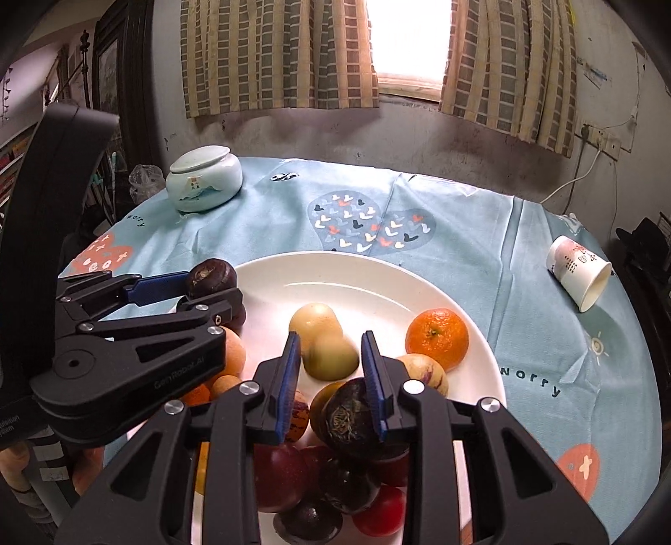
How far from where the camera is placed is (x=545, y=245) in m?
0.286

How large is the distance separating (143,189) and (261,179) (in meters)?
0.803

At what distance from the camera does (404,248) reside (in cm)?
29.1

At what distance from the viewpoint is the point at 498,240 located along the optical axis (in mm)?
300

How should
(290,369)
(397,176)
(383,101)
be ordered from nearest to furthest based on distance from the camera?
(290,369)
(397,176)
(383,101)

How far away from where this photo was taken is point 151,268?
26.5 centimetres

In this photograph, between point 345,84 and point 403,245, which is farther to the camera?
point 345,84

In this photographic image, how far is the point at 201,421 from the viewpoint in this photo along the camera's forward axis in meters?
0.062

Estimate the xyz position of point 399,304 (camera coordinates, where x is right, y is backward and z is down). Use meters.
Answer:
(0.056, -0.209, 0.026)

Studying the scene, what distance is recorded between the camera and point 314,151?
0.946 metres

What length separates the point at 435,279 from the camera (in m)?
0.252

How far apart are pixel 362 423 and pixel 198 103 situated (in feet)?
4.266

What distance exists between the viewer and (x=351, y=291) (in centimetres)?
22.4

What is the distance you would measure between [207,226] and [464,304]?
33.4cm

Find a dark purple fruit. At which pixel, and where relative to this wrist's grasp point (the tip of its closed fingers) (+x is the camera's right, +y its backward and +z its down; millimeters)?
(348, 413), offset (6, 33, 22)

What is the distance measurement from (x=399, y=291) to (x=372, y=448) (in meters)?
0.143

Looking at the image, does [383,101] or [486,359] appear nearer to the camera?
[486,359]

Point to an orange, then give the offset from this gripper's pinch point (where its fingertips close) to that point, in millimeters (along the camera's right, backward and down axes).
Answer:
[436,338], offset (66, -24, 5)

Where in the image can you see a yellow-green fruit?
(329, 354)

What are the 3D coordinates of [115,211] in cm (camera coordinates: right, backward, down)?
(-139.5, -118.6, -40.2)
